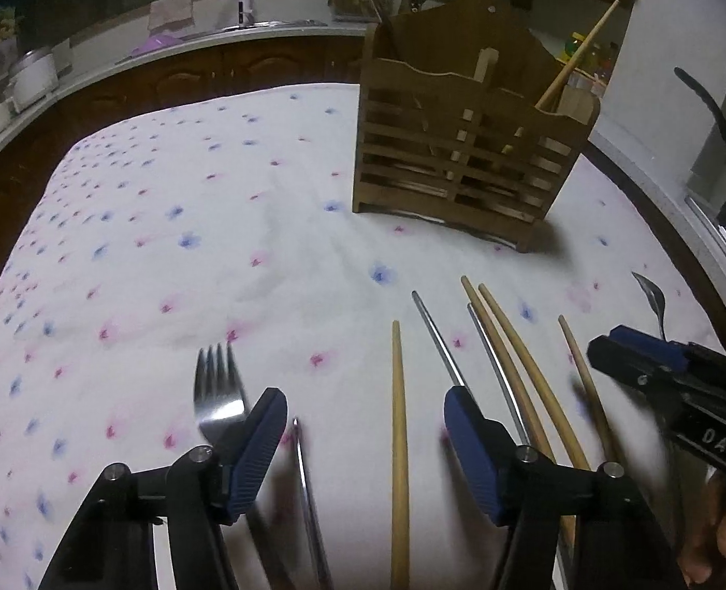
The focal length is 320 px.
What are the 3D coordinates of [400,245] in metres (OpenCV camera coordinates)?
(0.025, -0.034, 0.214)

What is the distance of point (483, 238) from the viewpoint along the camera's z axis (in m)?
0.231

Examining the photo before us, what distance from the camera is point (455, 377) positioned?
0.159 meters

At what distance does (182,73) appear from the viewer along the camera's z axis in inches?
30.62

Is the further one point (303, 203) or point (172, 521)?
point (303, 203)

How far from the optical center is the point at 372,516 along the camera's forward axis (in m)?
0.114

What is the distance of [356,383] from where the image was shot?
6.00 inches

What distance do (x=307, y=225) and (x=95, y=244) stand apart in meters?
0.179

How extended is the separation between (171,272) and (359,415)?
0.481ft

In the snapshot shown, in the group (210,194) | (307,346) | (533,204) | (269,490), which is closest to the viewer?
(269,490)

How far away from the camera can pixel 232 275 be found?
0.184m

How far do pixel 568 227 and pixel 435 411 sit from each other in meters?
0.237

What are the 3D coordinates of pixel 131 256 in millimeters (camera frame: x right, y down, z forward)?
(-166, -30, 185)

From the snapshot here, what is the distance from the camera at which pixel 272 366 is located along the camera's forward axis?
153 mm

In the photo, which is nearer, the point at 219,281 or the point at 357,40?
the point at 219,281

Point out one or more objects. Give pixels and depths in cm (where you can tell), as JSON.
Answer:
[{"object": "table", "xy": [171, 204], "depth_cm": 22.2}, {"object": "metal chopstick", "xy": [308, 489], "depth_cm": 11.9}, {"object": "fork", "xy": [218, 385], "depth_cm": 14.0}, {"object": "wooden chopstick", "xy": [400, 437], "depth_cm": 13.8}, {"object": "spoon", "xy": [653, 302]}, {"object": "slatted wooden utensil holder", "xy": [466, 147], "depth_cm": 17.8}]

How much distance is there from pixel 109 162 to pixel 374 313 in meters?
0.367

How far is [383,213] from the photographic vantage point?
233 millimetres
